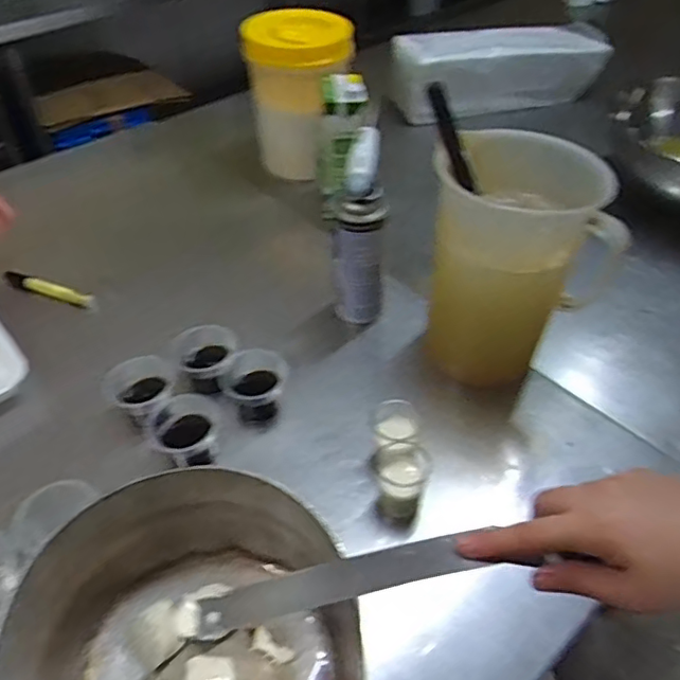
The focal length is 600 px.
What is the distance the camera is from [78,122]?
80.37 inches

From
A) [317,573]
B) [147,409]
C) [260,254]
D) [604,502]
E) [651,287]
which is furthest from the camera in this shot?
[260,254]

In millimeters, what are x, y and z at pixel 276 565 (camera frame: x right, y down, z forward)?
(-57, 205, 551)

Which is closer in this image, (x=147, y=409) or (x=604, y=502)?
(x=604, y=502)

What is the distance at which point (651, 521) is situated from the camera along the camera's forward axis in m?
0.341

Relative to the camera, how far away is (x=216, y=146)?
3.743 feet

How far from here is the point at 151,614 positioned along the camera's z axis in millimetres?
515

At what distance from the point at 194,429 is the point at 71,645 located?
230 millimetres

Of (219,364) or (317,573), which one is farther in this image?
(219,364)

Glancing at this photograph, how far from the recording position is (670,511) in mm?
345

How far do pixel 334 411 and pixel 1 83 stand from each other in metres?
1.741

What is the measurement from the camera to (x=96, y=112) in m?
2.053

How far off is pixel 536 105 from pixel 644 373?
0.896 meters

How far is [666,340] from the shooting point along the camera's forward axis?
0.827 meters

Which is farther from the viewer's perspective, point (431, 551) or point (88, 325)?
point (88, 325)

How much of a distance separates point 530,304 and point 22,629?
1.779ft

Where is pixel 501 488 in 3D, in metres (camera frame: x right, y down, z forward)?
(0.191, 0.176, 0.715)

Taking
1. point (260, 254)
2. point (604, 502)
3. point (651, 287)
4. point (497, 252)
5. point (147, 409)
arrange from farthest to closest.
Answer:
1. point (260, 254)
2. point (651, 287)
3. point (147, 409)
4. point (497, 252)
5. point (604, 502)

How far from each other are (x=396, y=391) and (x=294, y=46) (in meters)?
0.527

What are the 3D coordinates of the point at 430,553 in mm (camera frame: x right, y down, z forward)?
(57, 135, 382)

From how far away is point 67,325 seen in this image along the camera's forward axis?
0.855 metres

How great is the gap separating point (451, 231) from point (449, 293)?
0.090 meters

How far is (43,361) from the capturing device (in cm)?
85.1
